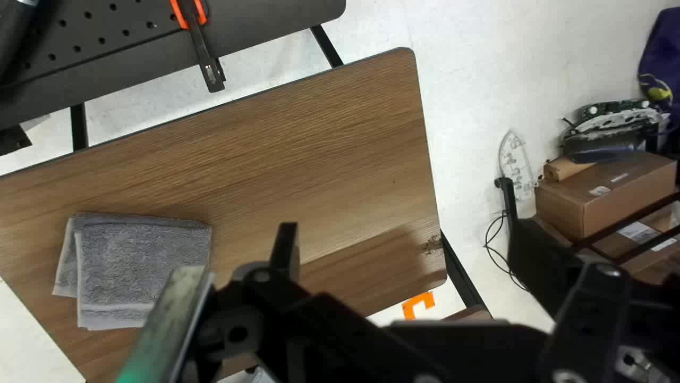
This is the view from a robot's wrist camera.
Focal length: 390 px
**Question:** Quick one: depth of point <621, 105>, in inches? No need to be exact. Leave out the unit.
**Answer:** 56

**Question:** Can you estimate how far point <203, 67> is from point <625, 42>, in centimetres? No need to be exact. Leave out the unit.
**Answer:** 163

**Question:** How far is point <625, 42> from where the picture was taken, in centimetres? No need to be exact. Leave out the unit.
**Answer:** 145

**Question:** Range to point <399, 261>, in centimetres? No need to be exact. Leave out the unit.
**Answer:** 69

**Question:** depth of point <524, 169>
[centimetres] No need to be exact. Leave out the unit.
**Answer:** 156

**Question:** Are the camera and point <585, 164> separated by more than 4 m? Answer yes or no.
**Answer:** no

